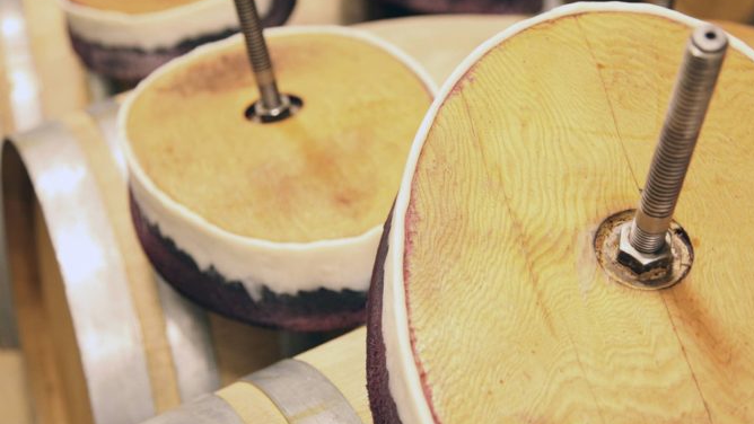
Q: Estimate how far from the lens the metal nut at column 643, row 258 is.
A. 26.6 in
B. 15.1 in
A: A. 26.6 in
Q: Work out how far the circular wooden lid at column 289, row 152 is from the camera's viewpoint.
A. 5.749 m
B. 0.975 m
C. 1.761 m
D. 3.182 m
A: B. 0.975 m
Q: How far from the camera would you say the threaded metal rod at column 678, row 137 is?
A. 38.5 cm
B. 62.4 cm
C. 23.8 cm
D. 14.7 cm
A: B. 62.4 cm
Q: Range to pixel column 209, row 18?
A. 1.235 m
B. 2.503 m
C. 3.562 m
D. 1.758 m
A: A. 1.235 m
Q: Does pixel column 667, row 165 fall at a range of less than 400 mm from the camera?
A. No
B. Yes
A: A. No
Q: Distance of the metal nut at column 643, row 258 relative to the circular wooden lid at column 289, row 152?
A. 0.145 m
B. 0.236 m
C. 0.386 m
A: C. 0.386 m
